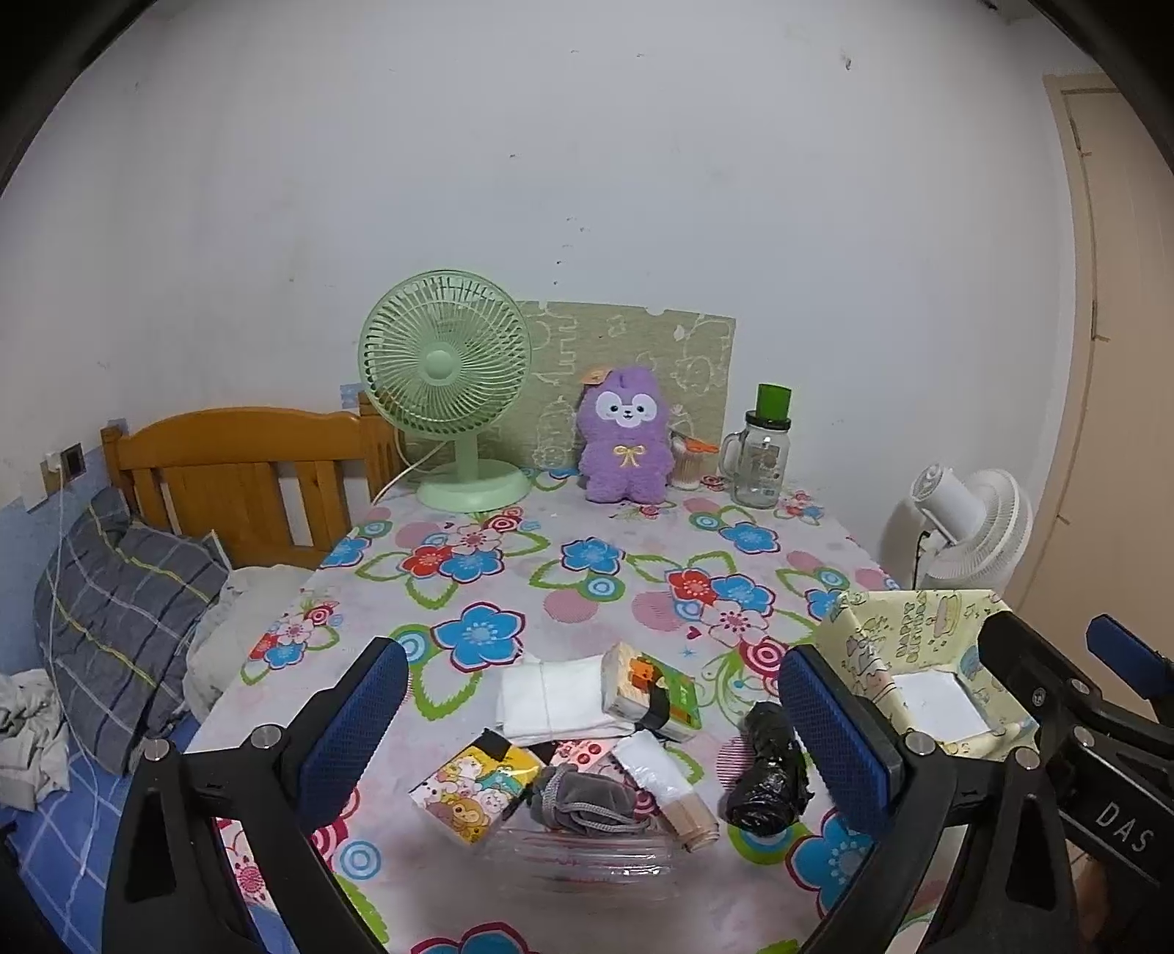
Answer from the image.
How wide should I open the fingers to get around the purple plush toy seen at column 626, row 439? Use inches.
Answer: 5.3 inches
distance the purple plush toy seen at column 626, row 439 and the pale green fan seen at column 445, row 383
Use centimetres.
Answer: 27.2 centimetres
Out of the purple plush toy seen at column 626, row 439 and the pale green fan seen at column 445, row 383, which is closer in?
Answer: the pale green fan
